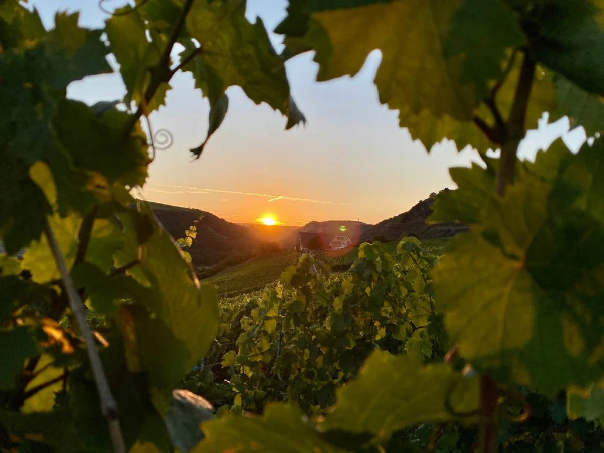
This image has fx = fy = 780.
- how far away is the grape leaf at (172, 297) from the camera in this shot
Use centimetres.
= 60.6
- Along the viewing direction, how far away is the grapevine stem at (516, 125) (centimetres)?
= 59.5
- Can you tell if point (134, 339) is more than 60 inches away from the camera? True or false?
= False.
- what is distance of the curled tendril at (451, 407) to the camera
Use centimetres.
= 58.8
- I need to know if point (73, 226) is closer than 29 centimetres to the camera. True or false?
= False.
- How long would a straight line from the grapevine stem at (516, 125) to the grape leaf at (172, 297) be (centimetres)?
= 29.4
